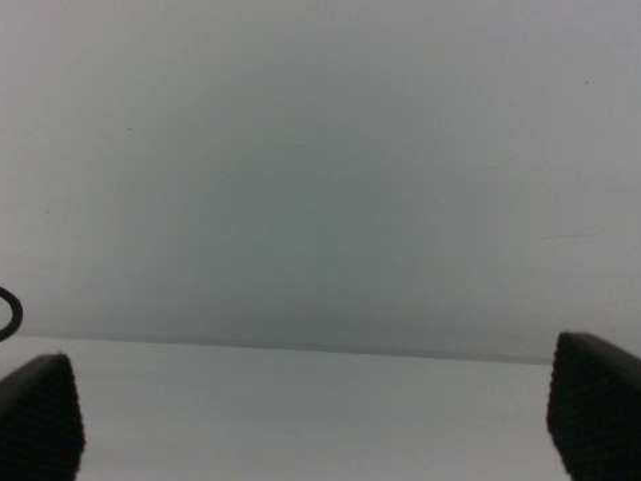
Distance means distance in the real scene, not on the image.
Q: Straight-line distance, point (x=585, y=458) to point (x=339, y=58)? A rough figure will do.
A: approx 56 cm
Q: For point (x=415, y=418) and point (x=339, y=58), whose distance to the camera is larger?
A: Farther: point (x=339, y=58)
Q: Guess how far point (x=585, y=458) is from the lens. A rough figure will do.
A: About 11 cm from the camera.
